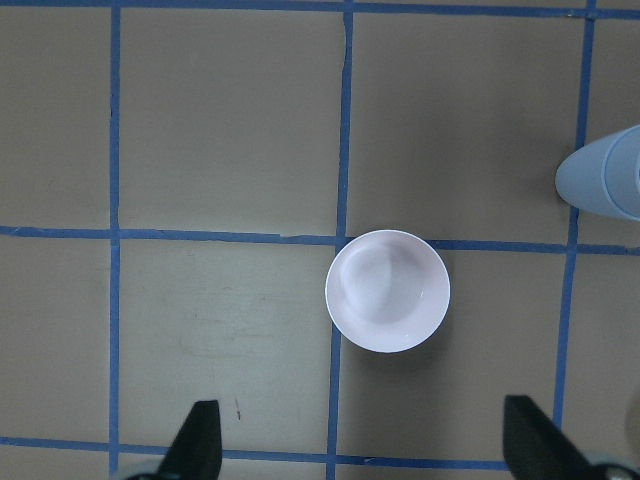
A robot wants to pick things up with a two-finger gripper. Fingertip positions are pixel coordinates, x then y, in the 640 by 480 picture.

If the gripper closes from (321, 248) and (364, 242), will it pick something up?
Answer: No

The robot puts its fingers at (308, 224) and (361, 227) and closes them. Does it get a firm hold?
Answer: No

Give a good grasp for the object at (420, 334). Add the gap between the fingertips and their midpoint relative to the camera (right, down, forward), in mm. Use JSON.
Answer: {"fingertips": [[402, 299], [460, 299]], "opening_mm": 60, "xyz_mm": [111, 63, 481]}

